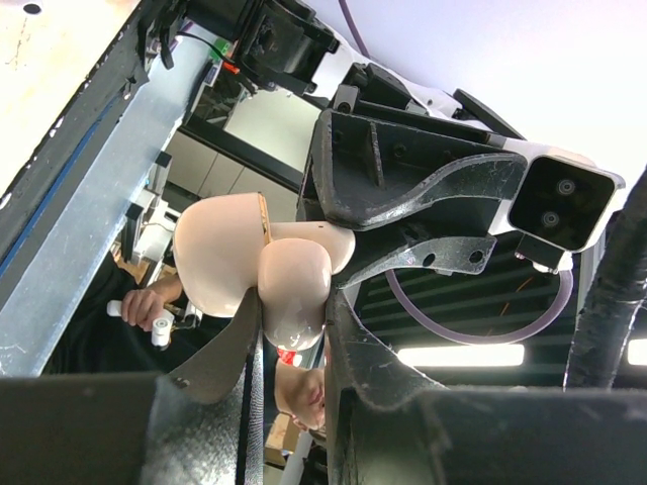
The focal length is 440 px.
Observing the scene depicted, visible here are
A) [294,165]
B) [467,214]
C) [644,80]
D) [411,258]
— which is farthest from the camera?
[294,165]

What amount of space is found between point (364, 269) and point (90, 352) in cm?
104.5

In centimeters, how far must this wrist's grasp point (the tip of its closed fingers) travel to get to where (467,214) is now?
11.9

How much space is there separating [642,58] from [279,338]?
81.4cm

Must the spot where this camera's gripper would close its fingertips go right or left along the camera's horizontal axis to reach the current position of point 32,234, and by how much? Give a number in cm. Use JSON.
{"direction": "left", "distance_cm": 22.7}

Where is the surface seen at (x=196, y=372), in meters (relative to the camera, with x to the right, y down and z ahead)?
(-0.024, 0.024, 0.079)

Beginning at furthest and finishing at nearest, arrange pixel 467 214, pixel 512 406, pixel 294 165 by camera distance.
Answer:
pixel 294 165, pixel 467 214, pixel 512 406

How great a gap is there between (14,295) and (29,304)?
0.241 feet

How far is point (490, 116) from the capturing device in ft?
1.771

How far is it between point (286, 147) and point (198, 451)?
550.8 cm

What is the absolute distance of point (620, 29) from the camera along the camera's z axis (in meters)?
0.662

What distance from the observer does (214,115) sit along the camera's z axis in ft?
18.491

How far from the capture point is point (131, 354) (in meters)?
1.029

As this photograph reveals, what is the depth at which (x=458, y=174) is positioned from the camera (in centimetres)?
19.4

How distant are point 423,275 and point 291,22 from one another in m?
3.841

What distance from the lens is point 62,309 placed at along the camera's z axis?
2.067ft

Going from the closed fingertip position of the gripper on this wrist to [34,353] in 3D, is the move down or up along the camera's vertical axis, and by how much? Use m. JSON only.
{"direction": "down", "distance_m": 0.135}

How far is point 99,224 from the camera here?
606 mm

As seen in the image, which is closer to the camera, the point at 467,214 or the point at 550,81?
the point at 467,214

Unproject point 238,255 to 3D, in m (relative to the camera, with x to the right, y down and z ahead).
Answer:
(-0.026, 0.004, 0.134)

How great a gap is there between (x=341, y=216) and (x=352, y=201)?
0.011 meters

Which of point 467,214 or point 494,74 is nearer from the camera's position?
point 467,214

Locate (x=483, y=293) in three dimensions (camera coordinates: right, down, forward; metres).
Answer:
(1.241, 0.397, 3.472)

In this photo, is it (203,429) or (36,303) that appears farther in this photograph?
(36,303)

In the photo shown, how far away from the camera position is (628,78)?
72.7 cm

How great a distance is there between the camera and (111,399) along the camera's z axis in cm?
3.3

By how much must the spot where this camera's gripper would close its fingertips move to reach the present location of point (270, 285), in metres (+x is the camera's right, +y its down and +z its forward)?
(-0.006, -0.007, -0.025)
